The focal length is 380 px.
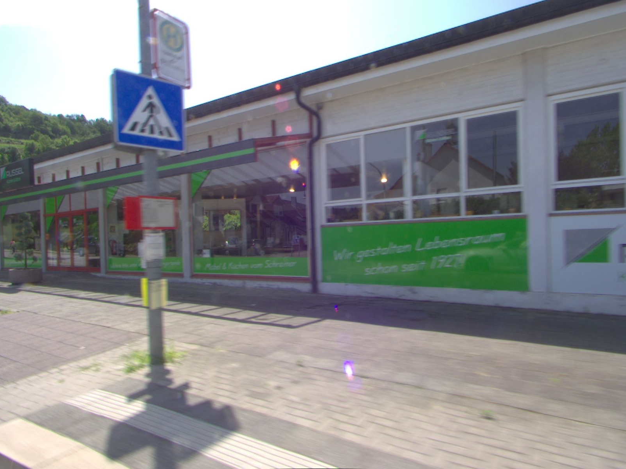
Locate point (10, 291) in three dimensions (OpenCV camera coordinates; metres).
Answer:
(-7.81, 1.43, 9.96)

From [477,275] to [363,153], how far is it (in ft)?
11.1

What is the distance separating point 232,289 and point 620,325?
785 centimetres

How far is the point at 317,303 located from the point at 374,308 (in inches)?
48.4

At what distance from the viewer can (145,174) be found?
8976mm

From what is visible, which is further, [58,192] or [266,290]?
[58,192]

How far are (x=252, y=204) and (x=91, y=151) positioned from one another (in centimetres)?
590

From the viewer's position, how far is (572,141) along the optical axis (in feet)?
34.6

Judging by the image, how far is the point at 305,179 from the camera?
34.2 feet

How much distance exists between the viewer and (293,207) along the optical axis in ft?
56.5

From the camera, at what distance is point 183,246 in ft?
44.0

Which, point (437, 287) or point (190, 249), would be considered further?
point (190, 249)

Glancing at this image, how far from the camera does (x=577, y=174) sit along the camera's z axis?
1258 cm

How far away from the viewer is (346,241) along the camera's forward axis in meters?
8.46

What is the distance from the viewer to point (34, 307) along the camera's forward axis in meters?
7.71

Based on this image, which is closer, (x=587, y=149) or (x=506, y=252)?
(x=506, y=252)

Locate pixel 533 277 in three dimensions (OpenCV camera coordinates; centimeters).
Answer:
(378, 71, 652)

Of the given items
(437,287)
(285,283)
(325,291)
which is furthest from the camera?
(285,283)

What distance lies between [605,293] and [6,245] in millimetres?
23195

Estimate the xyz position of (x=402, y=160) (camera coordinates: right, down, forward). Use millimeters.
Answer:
(1897, -1507, 8160)

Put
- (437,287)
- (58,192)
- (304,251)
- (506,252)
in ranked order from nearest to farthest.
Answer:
(506,252) < (437,287) < (304,251) < (58,192)

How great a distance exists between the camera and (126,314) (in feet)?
22.4

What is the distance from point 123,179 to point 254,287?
13.5 feet
